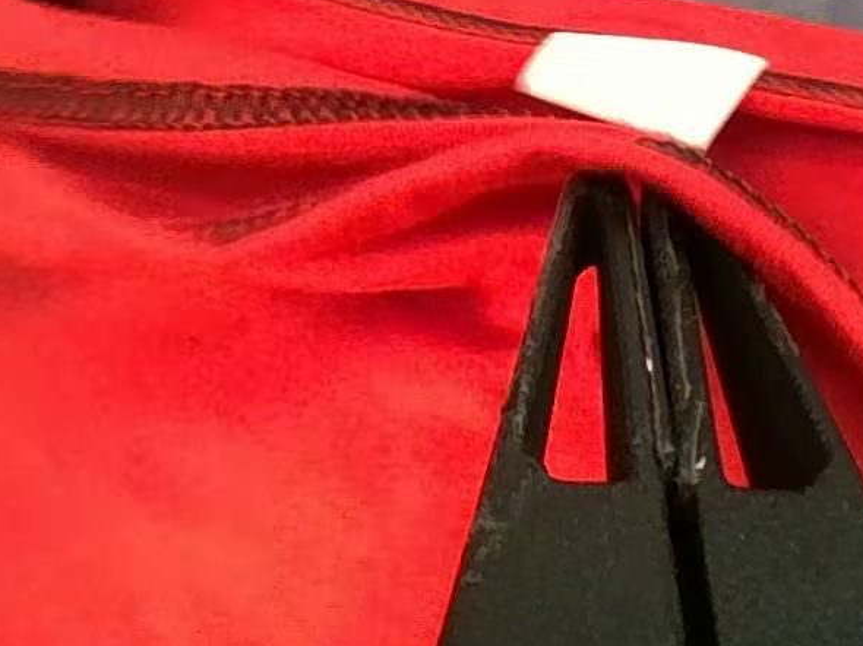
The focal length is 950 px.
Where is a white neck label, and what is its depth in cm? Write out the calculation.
Location: (644, 82)
Opposite edges: (540, 43), (738, 107)
Size in pixels = sqrt((738 - 540)^2 + (107 - 43)^2) = 208 px
Actual size: about 2.7 cm
Distance from the camera = focal length * actual size / size in pixels = 950 * 2.7 / 208 = 12.3 cm
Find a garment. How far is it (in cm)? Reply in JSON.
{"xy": [56, 358], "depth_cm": 13.4}
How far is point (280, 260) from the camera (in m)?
0.123
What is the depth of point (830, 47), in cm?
12.3
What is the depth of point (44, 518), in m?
0.133
